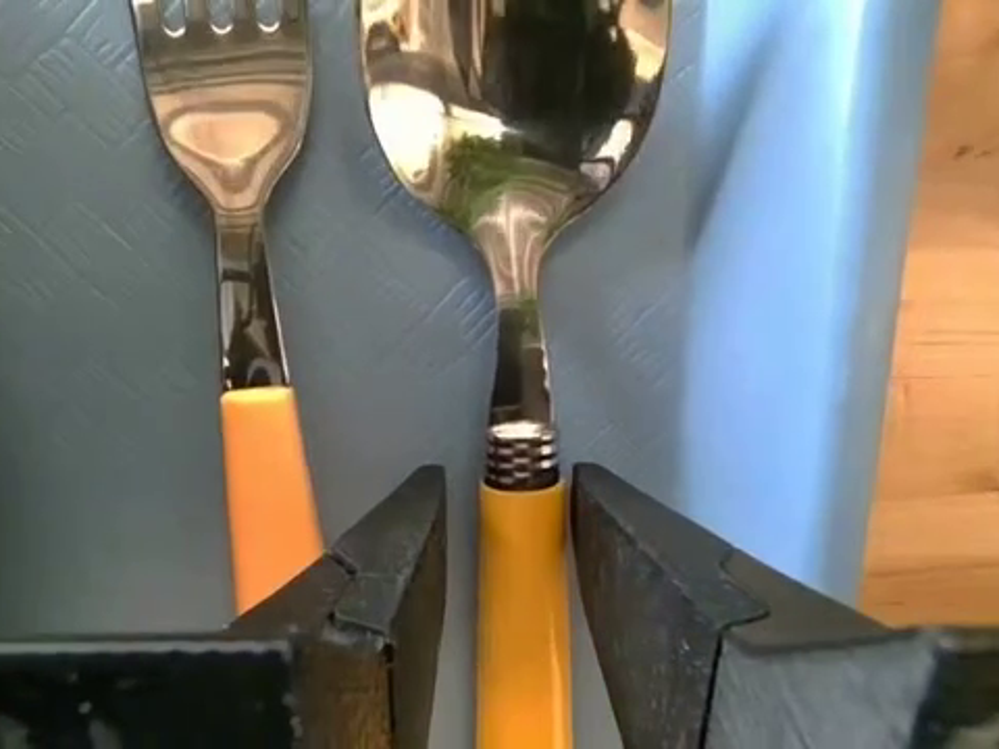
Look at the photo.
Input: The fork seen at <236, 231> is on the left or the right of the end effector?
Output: left
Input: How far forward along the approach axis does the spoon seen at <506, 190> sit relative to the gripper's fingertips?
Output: approximately 7 millimeters
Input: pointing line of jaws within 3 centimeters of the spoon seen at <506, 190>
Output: no
